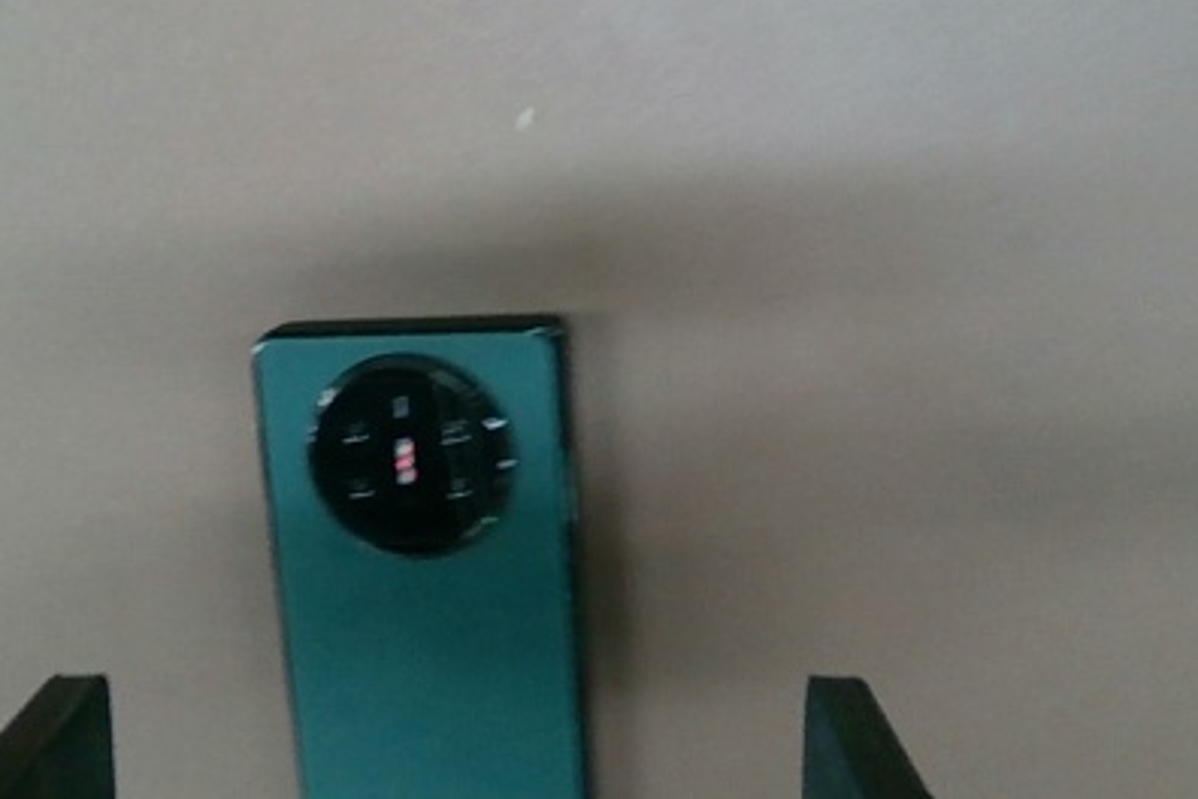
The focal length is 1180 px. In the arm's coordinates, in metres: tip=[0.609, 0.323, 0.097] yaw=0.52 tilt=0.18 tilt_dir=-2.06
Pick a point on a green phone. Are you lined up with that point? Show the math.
Green phone: pixel (428, 673)
Spot straight below the gripper: (552, 468)
Error right in the image ≈ -0.030 m
Error up in the image ≈ -0.051 m
Image right, in the arm's axes = (cos(yaw), sin(yaw)) = (cos(0.52), sin(0.52)) = (0.868, 0.497)
Image up, in the arm's axes = (-sin(yaw), cos(yaw)) = (-0.497, 0.868)
Move = error right · image right + error up · image up = -0.030 · (0.868, 0.497) + (-0.051) · (-0.497, 0.868) = (-0.001, -0.059) m
Goal = tip + move = (0.609, 0.323) + (-0.001, -0.059) = (0.608, 0.264) m
Length of the move = √((-0.001)² + (-0.059)²) = 0.059 m
Lined up (within 0.02 m)? 0.059 ≥ 0.02, so no
